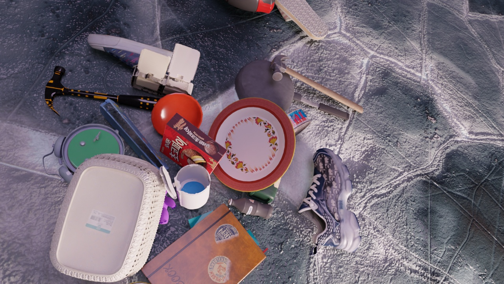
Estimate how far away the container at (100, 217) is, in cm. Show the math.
Edge pixels: (127, 155), (93, 281)
Actual size parallel to the image plane ≈ 24.9 cm
Apparent size = √((127 − 93)² + (281 − 155)²) = 131 px
Focal length ≈ 360 px
Distance = focal length × actual size ÷ apparent size = 360 × 24.9 ÷ 131 = 68.4 cm
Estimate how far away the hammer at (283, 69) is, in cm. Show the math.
Edge pixels: (272, 74), (363, 109)
Actual size parallel to the image plane ≈ 28.6 cm
Apparent size = √((363 − 272)² + (109 − 74)²) = 97 px
Distance = focal length × actual size ÷ apparent size = 360 × 28.6 ÷ 97 = 106.1 cm
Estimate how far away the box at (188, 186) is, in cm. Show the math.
Edge pixels: (162, 179), (210, 179)
Actual size parallel to the image plane ≈ 10.5 cm
Apparent size = 210 − 162 = 48 px
Distance = focal length × actual size ÷ apparent size = 360 × 10.5 ÷ 48 = 78.8 cm
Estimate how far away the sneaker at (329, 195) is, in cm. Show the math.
Edge pixels: (320, 148), (338, 249)
Actual size parallel to the image plane ≈ 25.9 cm
Apparent size = √((338 − 320)² + (249 − 148)²) = 103 px
Distance = focal length × actual size ÷ apparent size = 360 × 25.9 ÷ 103 = 90.5 cm
